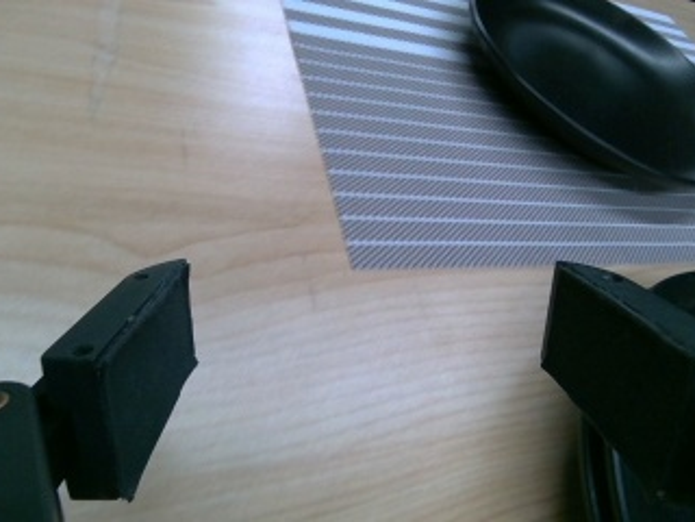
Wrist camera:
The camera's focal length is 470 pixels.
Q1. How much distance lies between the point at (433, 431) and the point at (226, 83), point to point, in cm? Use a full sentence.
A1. The estimated distance from the point at (226, 83) to the point at (433, 431) is 17.6 centimeters.

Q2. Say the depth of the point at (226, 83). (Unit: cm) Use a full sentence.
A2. Relative to the camera, the point at (226, 83) sits at a depth of 22.0 centimeters.

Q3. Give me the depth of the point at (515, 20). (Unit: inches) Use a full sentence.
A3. The point at (515, 20) sits 13.5 inches from the camera.

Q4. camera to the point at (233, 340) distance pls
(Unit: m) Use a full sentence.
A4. Seen from the camera, the point at (233, 340) lies at a depth of 0.157 meters.

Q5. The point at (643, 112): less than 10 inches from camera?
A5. No

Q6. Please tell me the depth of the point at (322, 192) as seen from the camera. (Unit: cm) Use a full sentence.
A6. From where the picture was taken, the point at (322, 192) is about 20.5 centimeters away.

